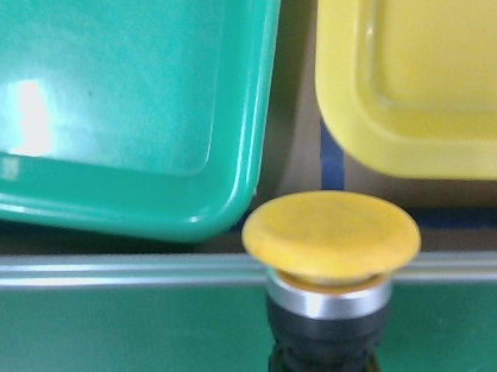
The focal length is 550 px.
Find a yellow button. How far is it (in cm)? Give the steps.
Location: (324, 237)
Opposite edges: (243, 238), (419, 238)
Size in the image = 419 - 243 = 176 px
True size ≈ 4.1 cm
Depth = focal length × true size / size in the image = 550 × 4.1 / 176 = 12.8 cm
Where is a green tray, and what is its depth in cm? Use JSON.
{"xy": [79, 93], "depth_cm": 22.3}
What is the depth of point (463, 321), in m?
0.181
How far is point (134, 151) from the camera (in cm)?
22.9
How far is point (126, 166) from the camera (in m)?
0.231
